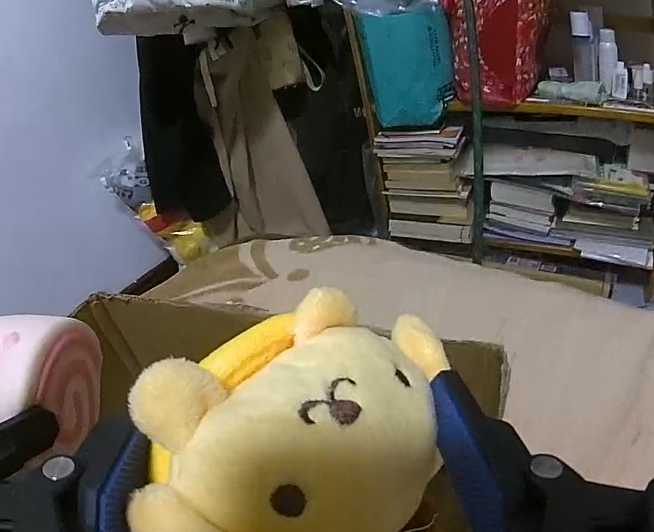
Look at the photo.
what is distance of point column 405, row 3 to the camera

0.757 meters.

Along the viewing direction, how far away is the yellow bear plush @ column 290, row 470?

0.075 meters.

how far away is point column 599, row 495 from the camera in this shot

0.067 meters.

